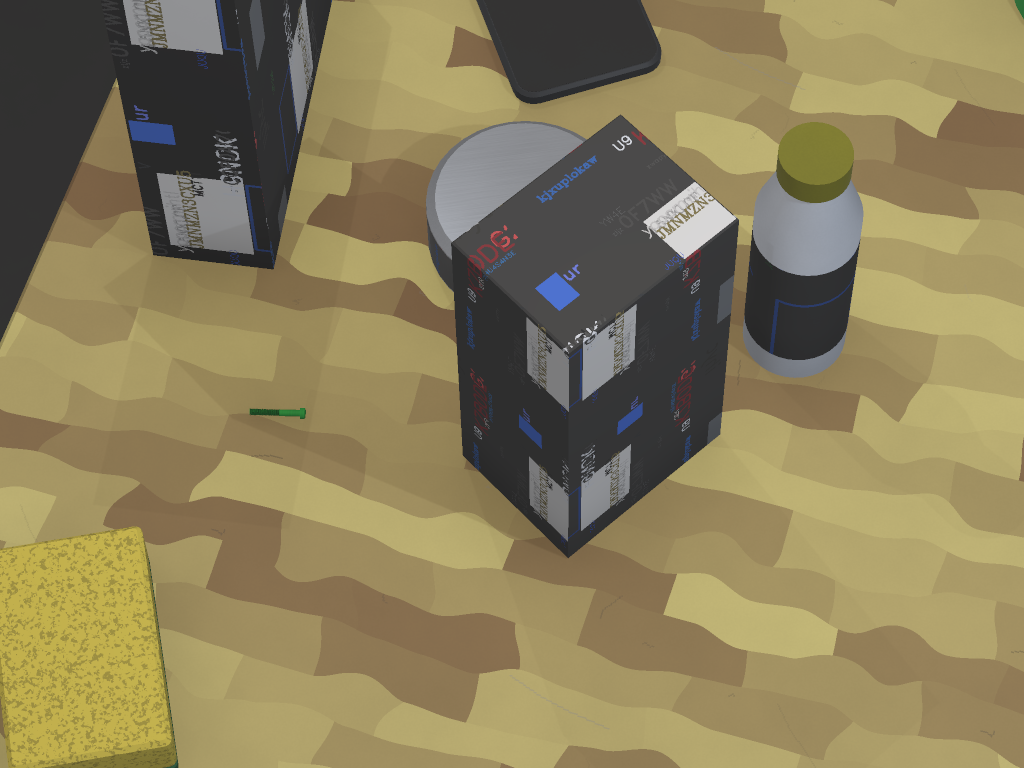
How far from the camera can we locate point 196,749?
50.43 inches

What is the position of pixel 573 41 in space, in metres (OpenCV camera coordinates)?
(0.028, -0.155, 1.445)

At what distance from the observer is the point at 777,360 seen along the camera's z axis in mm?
1355

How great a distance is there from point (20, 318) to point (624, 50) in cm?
29.7

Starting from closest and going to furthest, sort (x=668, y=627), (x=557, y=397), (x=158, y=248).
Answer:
(x=557, y=397), (x=668, y=627), (x=158, y=248)

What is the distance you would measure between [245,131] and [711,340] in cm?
21.0

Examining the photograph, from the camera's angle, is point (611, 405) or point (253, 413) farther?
point (253, 413)

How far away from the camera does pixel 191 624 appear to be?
1.31 meters

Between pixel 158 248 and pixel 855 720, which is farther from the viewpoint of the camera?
pixel 158 248

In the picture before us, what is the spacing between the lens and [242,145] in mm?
1313

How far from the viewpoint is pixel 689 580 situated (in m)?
1.32

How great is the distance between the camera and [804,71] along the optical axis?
1445mm

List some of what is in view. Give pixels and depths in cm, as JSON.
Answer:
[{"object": "bottle", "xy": [803, 254], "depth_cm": 128.0}]

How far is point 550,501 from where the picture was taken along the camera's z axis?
129.5 cm

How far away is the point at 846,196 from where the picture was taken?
50.00 inches

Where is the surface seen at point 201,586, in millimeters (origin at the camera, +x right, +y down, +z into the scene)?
(-129, 84, 1318)

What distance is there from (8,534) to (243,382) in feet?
0.39

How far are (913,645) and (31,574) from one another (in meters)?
0.36
